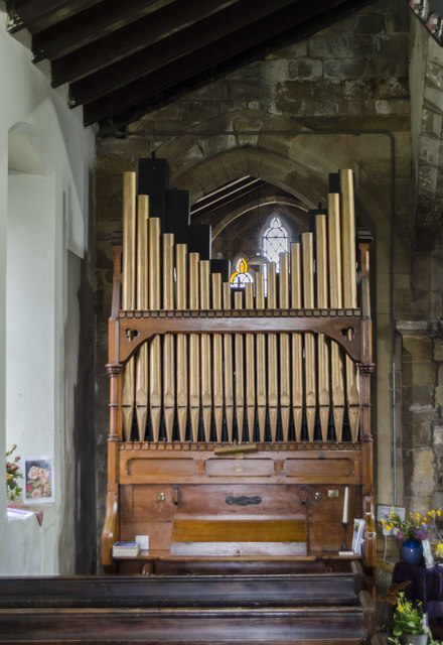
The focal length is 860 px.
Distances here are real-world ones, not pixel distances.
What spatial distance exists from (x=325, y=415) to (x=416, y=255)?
101 inches

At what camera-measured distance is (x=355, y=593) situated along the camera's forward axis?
3.51 m

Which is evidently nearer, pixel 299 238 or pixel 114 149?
pixel 299 238

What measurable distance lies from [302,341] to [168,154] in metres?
2.89

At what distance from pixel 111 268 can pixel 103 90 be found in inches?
73.7

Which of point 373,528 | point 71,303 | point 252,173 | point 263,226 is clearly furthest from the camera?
point 263,226

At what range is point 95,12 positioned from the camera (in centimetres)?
574

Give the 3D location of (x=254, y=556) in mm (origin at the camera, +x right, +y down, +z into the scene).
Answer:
(219, 1563, 5773)

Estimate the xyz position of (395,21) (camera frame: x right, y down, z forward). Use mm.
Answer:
(1665, -2882, 8289)

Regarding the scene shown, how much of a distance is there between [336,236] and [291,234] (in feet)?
37.1

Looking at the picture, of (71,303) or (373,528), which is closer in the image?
(373,528)

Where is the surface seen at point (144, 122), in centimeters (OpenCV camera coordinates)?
(-75, -194, 838)

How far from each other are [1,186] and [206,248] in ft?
6.71

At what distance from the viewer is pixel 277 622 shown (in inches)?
127

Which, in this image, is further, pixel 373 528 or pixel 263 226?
pixel 263 226

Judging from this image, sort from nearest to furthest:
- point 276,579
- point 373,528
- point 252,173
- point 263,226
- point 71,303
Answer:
point 276,579 < point 373,528 < point 71,303 < point 252,173 < point 263,226

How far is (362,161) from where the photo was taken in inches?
327

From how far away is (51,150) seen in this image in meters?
6.32

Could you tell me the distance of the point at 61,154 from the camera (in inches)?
264

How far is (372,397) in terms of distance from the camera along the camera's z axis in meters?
8.12

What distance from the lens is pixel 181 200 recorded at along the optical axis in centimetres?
670

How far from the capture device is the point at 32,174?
6.44 meters

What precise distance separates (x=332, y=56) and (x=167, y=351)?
3.71m
